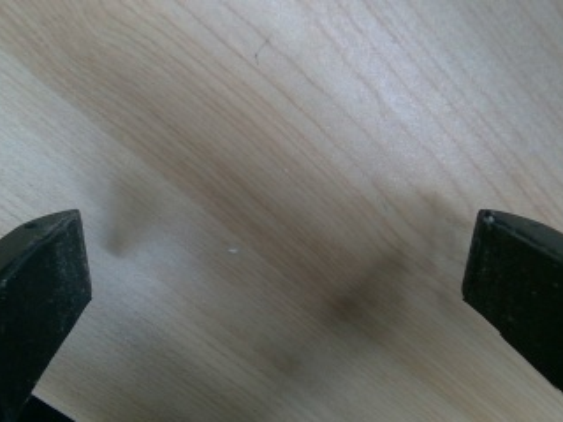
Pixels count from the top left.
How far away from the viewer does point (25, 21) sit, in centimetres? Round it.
8 centimetres
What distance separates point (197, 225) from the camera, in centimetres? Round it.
10 centimetres
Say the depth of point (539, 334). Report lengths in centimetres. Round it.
7 centimetres
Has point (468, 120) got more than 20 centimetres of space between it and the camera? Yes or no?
no
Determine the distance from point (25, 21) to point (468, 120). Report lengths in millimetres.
109 millimetres
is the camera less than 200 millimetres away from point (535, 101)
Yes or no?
yes
